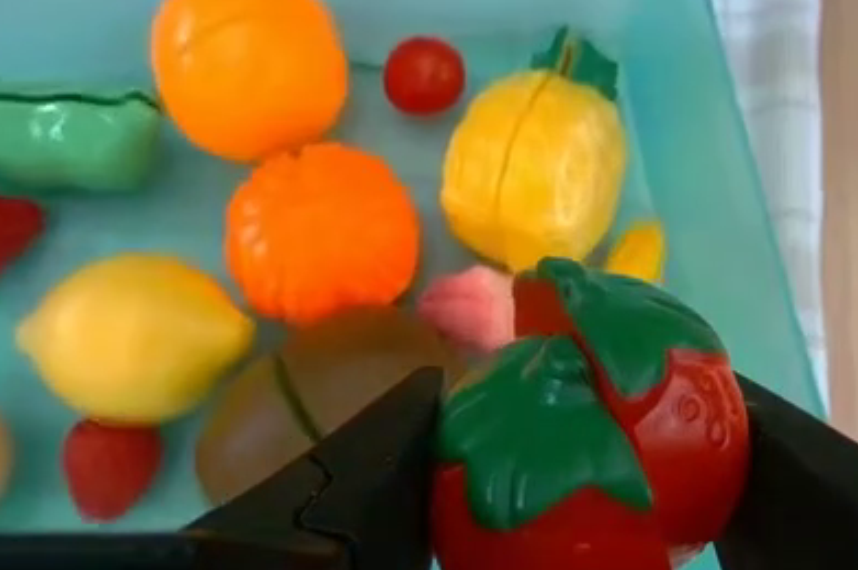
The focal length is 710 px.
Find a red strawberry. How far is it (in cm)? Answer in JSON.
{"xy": [110, 452], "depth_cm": 17.7}
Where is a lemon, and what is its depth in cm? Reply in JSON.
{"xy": [134, 334], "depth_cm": 16.9}
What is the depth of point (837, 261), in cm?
21.9
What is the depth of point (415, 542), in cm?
8.2
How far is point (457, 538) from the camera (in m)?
0.075
